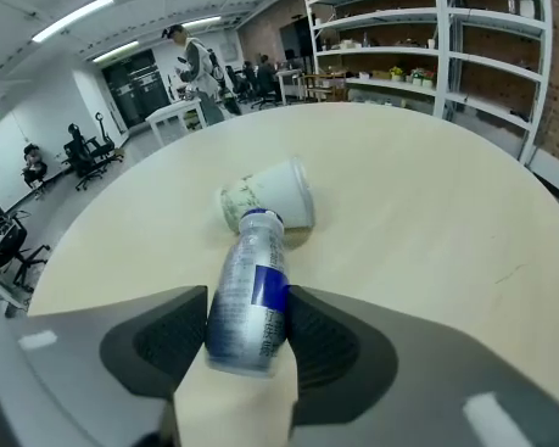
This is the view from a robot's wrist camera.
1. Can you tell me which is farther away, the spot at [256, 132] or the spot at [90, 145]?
The spot at [90, 145] is deeper.
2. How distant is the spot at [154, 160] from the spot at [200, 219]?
Close to 36.5 centimeters.
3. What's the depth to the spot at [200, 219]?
24.3 centimeters or so.
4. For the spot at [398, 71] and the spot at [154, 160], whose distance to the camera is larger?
The spot at [398, 71] sits farther back.
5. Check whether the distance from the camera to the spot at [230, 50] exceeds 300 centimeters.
yes
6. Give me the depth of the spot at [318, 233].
About 20.5 centimeters.
